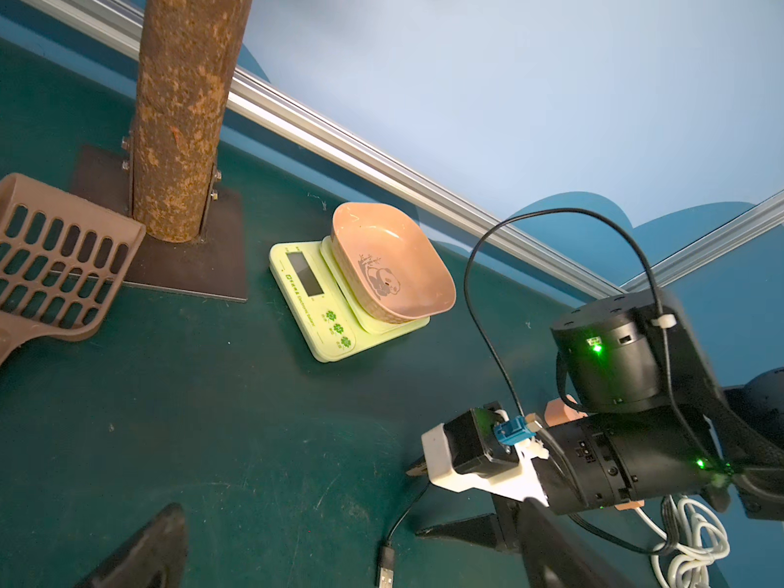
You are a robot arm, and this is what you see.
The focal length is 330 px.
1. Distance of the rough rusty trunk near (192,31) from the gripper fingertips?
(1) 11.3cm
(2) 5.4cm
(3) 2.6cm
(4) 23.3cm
4
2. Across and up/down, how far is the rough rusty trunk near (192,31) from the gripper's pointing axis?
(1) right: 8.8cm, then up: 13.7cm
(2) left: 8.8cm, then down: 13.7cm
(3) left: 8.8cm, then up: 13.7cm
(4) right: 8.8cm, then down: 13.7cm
3
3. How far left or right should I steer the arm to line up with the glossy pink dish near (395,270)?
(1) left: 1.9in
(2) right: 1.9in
2
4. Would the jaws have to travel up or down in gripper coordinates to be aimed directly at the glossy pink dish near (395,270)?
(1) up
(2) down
2
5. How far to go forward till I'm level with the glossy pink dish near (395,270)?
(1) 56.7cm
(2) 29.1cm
2
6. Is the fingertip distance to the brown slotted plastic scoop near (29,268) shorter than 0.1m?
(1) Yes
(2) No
2
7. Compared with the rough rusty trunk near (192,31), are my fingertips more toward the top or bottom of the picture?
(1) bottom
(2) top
1
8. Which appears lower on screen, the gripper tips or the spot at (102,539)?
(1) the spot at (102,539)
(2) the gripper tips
1
